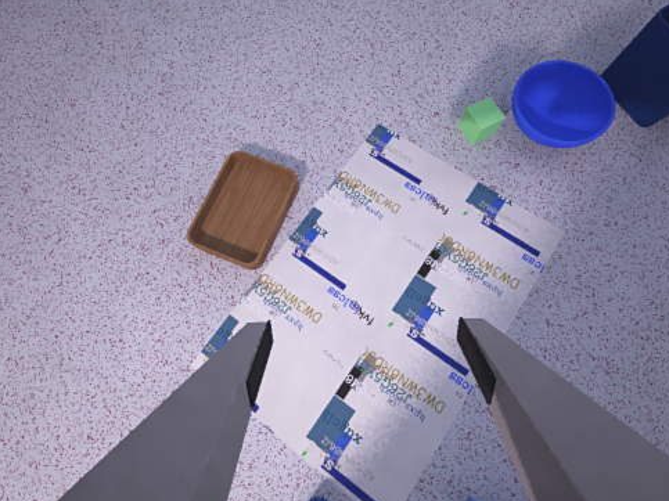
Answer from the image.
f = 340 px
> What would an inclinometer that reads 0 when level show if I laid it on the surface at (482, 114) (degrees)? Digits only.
1
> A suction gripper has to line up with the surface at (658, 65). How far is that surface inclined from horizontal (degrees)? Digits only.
90
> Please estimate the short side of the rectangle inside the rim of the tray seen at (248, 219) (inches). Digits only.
2.7
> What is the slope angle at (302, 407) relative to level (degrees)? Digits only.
0
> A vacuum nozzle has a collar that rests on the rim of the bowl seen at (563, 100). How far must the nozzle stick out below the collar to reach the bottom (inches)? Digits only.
1.2
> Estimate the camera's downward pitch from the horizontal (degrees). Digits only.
74
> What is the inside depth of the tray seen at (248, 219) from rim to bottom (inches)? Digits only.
0.5
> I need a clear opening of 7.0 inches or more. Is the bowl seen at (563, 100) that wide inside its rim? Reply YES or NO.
NO
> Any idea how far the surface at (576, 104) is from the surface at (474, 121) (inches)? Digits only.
4.4
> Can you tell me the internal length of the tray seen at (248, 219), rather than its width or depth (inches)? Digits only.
3.8
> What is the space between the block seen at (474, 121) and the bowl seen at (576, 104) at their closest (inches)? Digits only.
0.3
